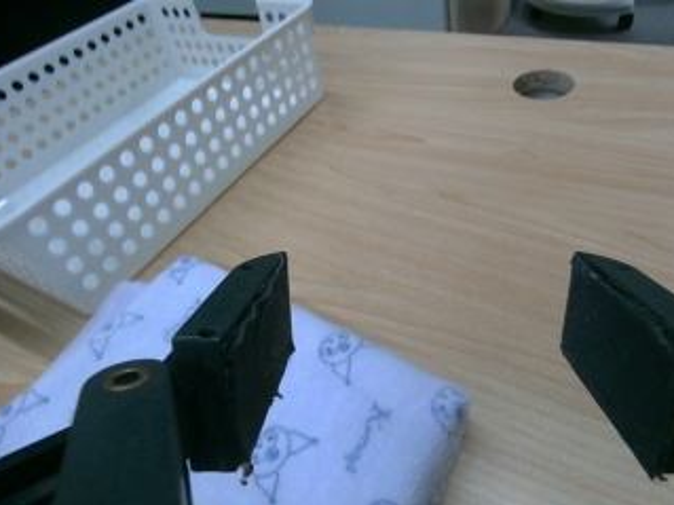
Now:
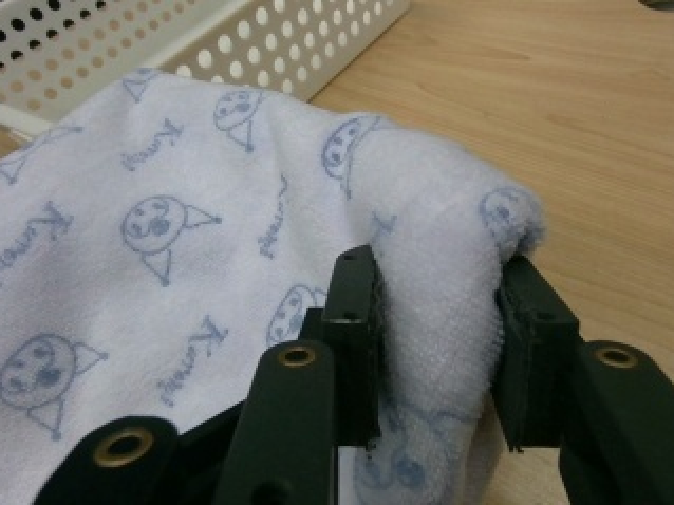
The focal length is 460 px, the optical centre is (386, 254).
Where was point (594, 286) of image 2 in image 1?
[474, 342]
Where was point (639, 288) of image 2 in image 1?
[510, 341]
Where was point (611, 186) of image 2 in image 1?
[490, 253]
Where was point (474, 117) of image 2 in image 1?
[377, 195]
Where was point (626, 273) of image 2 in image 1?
[500, 329]
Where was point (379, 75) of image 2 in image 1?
[295, 159]
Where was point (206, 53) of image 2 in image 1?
[127, 154]
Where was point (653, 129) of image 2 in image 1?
[524, 201]
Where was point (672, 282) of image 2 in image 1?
[537, 333]
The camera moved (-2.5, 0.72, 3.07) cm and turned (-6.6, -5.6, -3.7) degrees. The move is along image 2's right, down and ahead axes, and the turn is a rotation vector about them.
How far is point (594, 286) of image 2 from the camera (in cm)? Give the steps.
Match in image 1: (474, 342)
Lens distortion: small
Without the rotation = (474, 342) rotated by (6.6, 5.6, 3.7) degrees = (516, 296)
Parallax in x = 516 − 594 = -78 px
Pixels from centre = 516 − 386 = 130 px
Depth = (focal length × move right − pixels from centre × move ahead) / parallax = (460 × (-2.5) − 130 × 3.07) / (-78) = (-1150 − 399.1) / (-78) = -1549.1 / (-78) = 19.9 cm
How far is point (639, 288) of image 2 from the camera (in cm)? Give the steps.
Match in image 1: (510, 341)
Lens distortion: small
Without the rotation = (510, 341) rotated by (6.6, 5.6, 3.7) degrees = (553, 298)
Parallax in x = 553 − 639 = -86 px
Pixels from centre = 553 − 386 = 167 px
Depth = (focal length × move right − pixels from centre × move ahead) / parallax = (460 × (-2.5) − 167 × 3.07) / (-86) = (-1150 − 512.69) / (-86) = -1662.69 / (-86) = 19.3 cm
